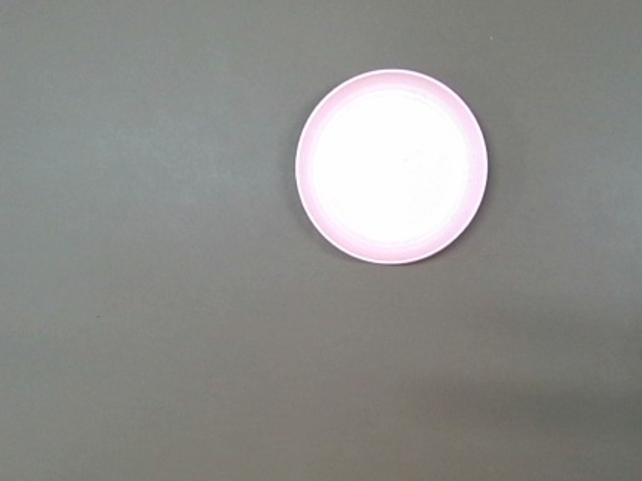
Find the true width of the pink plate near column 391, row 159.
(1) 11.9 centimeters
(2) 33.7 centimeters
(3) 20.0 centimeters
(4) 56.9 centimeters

(3)

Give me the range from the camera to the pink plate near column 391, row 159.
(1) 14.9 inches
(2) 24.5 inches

(2)

